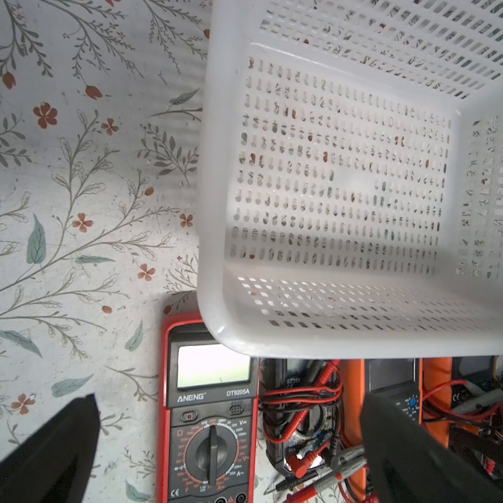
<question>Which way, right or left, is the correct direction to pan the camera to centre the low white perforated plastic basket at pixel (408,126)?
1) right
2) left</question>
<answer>1) right</answer>
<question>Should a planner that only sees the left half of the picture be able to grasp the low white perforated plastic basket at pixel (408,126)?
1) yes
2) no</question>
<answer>2) no</answer>
